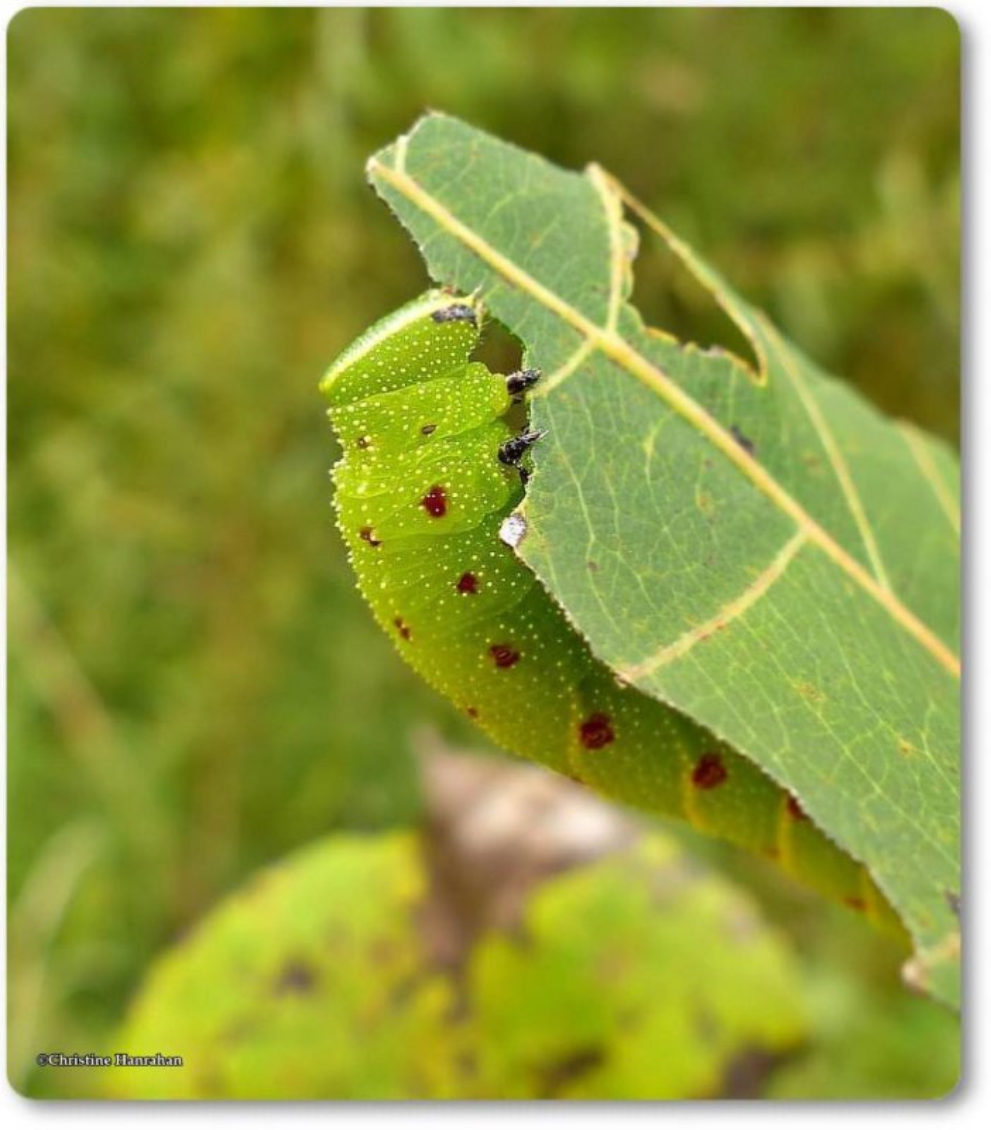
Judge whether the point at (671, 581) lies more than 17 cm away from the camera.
No
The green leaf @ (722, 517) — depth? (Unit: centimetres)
10.9 cm
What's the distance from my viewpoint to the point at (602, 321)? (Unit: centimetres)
10.8 cm
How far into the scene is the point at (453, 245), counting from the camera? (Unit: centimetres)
10.6 cm
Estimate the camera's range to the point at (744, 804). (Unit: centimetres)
10.8 cm
